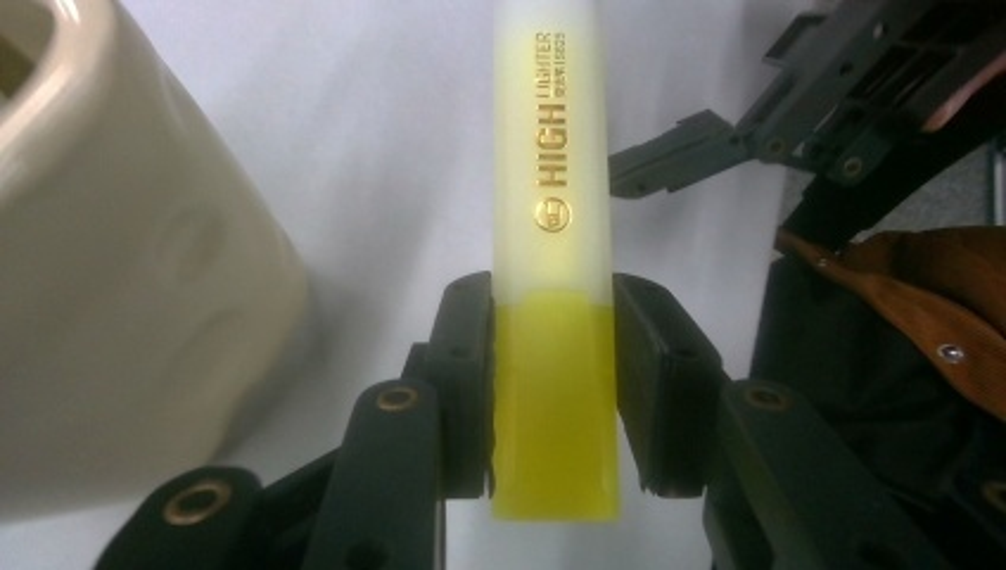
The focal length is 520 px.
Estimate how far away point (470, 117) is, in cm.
19.8
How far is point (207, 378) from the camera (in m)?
0.120
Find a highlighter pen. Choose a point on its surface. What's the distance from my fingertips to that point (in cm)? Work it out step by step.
Where the fingertips would meet: pixel (547, 319), depth ≈ 11.4 cm
Highlighter pen: pixel (554, 419), depth ≈ 8.2 cm
Forward = object depth - fingertip depth = 8.2 - 11.4 = -3.2 cm
Right of the fingertips ≈ -0.2 cm
Down from the fingertips ≈ 1.4 cm
Distance = sqrt(forward^2 + right^2 + down^2) = sqrt((-3.2)^2 + (-0.2)^2 + 1.4^2) = 3.5 cm
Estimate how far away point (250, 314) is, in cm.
12.6
